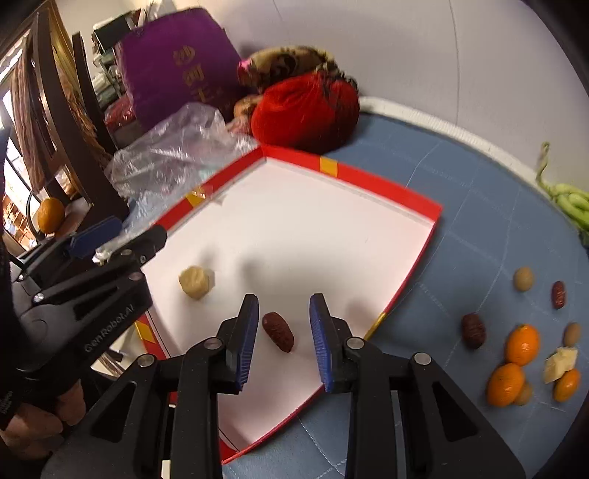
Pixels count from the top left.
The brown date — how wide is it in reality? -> 0.6 inches
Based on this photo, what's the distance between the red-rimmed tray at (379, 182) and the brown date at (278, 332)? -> 6.7 inches
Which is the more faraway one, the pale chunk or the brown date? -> the pale chunk
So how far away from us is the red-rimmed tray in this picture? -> 8.2 inches
